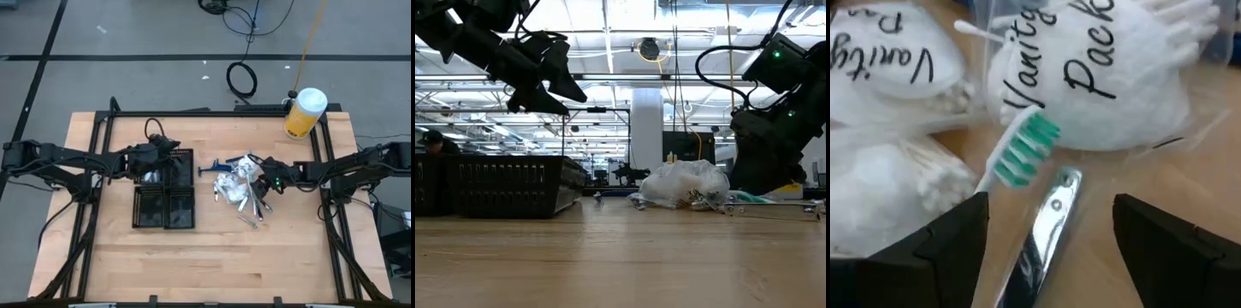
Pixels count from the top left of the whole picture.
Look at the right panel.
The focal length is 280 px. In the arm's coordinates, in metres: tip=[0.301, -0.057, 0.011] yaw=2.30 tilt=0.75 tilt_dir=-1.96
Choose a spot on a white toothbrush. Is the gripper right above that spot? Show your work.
White toothbrush: pixel (1020, 155)
Where the gripper would land: (1057, 205)
Offset right in the image ≈ -0.005 m
Offset up in the image ≈ 0.014 m
Image right, in the arm's axes = (cos(yaw), sin(yaw)) = (cos(2.30), sin(2.30)) = (-0.666, 0.746)
Image up, in the arm's axes = (-sin(yaw), cos(yaw)) = (-0.746, -0.666)
Move = offset right × image right + offset up × image up = -0.005 × (-0.666, 0.746) + 0.014 × (-0.746, -0.666) = (-0.007, -0.013) m
Target = tip + move = (0.301, -0.057) + (-0.007, -0.013) = (0.294, -0.070) m
Length of the move = √((-0.007)² + (-0.013)²) = 0.015 m
Lined up (within 0.02 m)? 0.015 < 0.02, so yes
